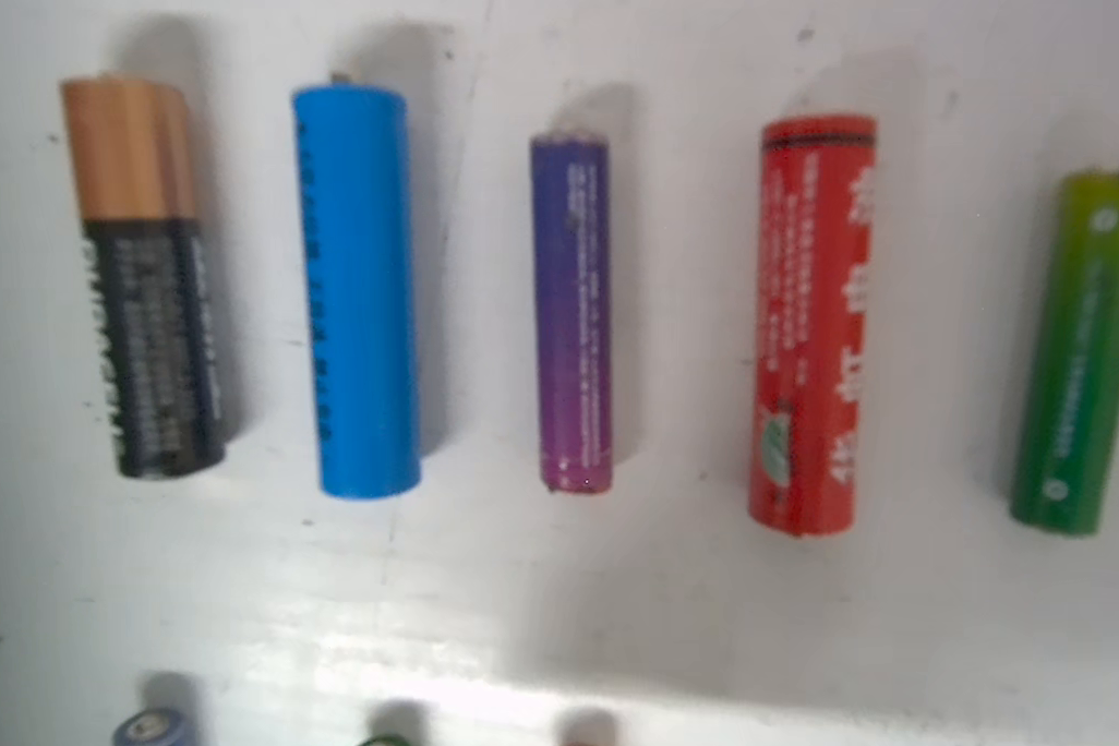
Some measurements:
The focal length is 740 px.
| the blue battery at (351, 121) measured width (cm) | 1.3 |
| est. distance the blue battery at (351, 121) to the small green battery at (1107, 203) (cm) | 8.9 |
| the small green battery at (1107, 203) observed depth (cm) | 8.6 |
